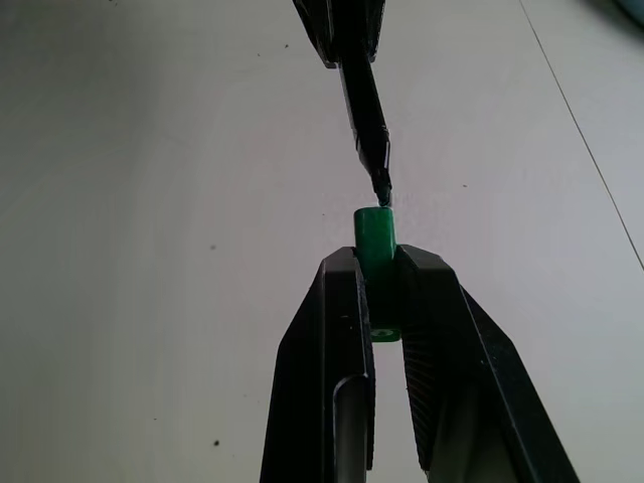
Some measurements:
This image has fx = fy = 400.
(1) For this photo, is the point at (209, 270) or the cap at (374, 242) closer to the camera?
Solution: the cap at (374, 242)
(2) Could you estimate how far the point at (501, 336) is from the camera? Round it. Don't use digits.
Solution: three inches
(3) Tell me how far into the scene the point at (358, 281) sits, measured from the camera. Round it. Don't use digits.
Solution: three inches
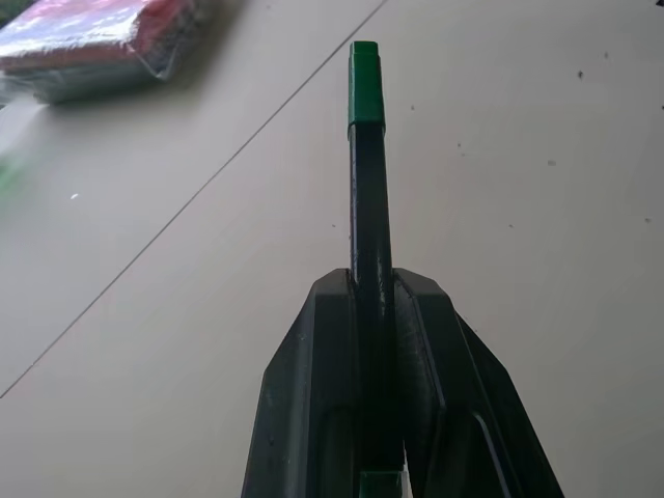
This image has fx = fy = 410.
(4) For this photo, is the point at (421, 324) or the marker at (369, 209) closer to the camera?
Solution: the point at (421, 324)
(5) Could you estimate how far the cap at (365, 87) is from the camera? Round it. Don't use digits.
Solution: four inches
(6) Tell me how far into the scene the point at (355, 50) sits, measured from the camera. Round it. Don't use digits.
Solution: five inches
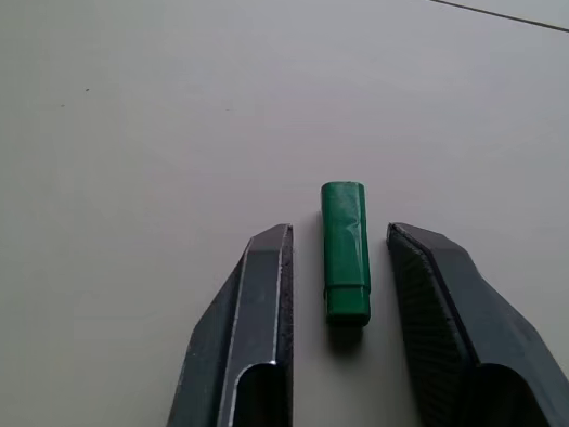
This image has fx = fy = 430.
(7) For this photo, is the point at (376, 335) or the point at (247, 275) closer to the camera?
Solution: the point at (247, 275)
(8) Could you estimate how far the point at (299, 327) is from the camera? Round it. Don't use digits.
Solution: four inches
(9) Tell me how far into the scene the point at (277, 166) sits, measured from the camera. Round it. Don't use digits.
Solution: five inches
